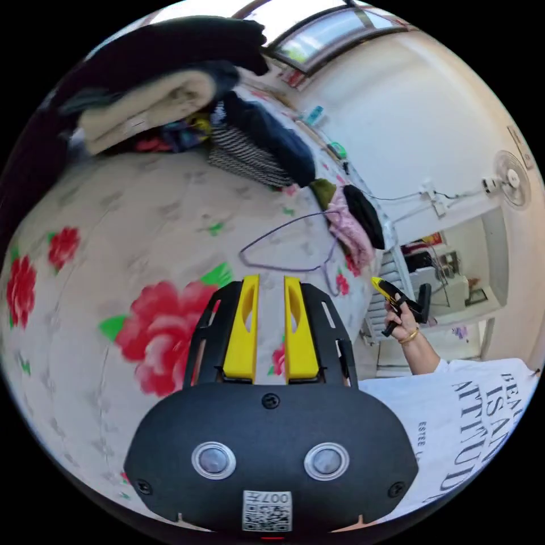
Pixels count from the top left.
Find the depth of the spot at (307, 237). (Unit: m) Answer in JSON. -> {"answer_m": 0.549}
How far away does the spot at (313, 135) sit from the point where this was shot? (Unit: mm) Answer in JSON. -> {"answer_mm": 1160}
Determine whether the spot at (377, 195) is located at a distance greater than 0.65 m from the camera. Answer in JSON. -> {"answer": true}
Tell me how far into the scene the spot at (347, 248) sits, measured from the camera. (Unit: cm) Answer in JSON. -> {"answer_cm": 67.7}
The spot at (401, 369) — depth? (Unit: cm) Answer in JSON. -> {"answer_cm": 220.5}
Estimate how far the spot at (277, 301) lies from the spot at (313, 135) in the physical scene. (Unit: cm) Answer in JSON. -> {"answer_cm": 165.5}
